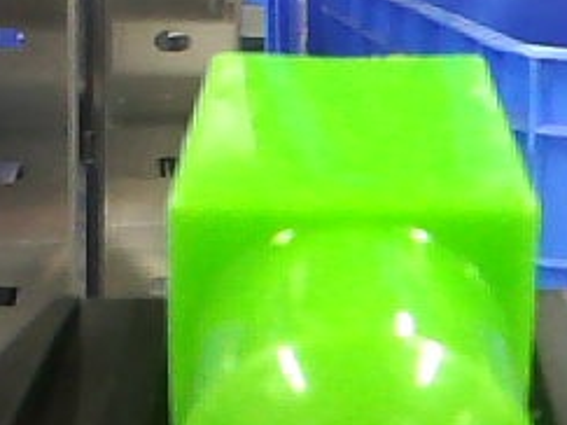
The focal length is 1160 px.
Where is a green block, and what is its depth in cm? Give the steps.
Location: (353, 307)
Opposite edges: (169, 353), (533, 353)
Size in pixels = 533 - 169 = 364 px
True size ≈ 2.8 cm
Depth = focal length × true size / size in pixels = 1160 × 2.8 / 364 = 8.9 cm
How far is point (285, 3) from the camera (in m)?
0.831
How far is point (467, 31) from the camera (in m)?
0.457
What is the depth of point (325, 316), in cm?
8.2
